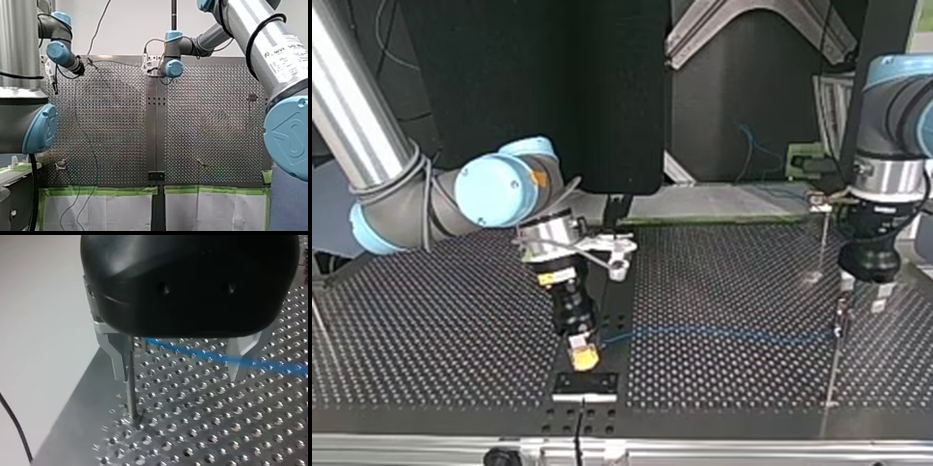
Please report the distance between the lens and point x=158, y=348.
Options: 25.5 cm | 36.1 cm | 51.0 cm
36.1 cm
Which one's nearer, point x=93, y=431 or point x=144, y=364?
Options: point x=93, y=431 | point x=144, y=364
point x=93, y=431
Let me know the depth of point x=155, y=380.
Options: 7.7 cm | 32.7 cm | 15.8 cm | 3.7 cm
32.7 cm
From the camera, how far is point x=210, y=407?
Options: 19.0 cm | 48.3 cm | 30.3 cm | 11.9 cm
30.3 cm
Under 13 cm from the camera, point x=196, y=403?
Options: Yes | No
No
